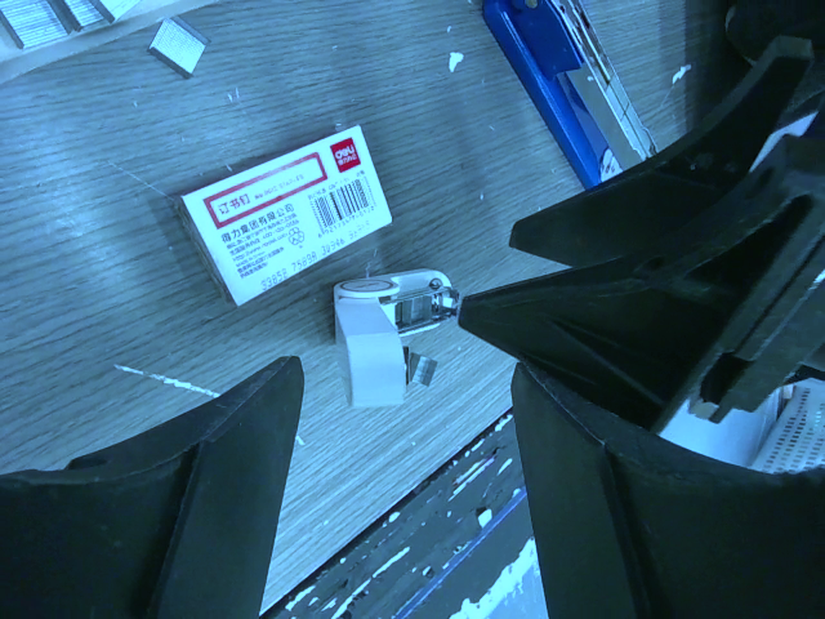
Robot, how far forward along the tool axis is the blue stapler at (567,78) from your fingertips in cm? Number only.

17.3

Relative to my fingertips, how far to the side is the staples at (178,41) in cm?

left by 6.9

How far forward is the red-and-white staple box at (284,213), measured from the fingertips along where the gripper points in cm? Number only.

4.9

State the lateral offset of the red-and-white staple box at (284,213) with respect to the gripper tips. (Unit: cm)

left by 4.1

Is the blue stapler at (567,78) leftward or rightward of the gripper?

right

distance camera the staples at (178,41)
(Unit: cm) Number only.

15.1

